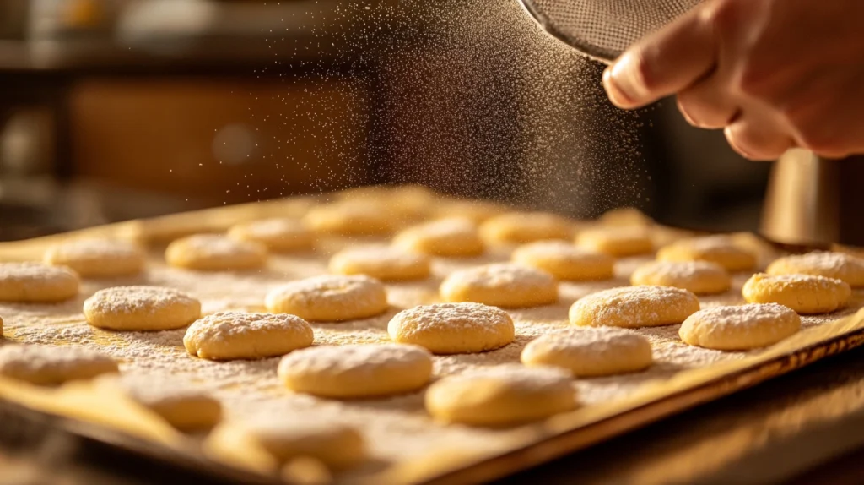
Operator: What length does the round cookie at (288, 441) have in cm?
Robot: About 4.7 cm.
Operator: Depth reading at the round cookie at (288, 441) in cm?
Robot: About 46.2 cm.
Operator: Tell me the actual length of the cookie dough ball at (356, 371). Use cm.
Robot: It's about 5.4 cm long.
